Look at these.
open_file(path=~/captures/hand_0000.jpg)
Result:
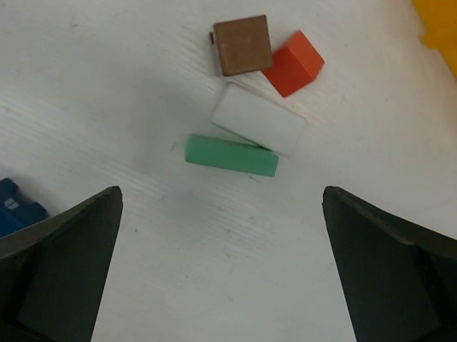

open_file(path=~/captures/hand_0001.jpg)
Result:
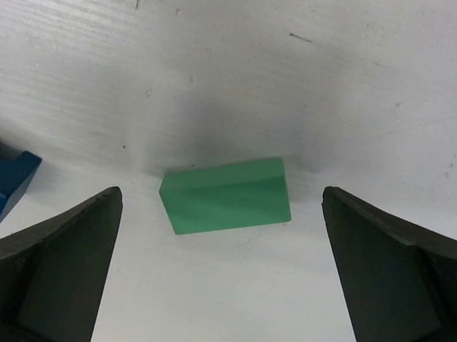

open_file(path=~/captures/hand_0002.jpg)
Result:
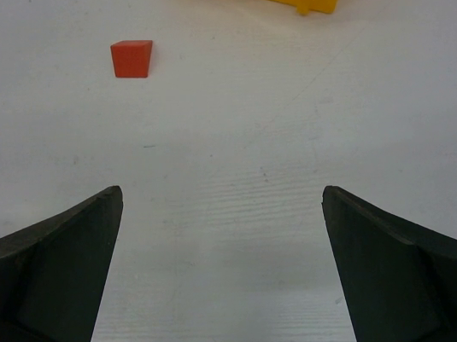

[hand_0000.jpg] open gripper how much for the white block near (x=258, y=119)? approx. 2.9 cm
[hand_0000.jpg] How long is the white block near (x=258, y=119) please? approx. 6.1 cm
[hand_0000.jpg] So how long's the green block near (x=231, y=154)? approx. 5.9 cm
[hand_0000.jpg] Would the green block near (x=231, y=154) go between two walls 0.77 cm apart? no
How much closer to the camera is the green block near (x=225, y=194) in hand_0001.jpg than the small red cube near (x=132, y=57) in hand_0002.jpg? 13.6 cm
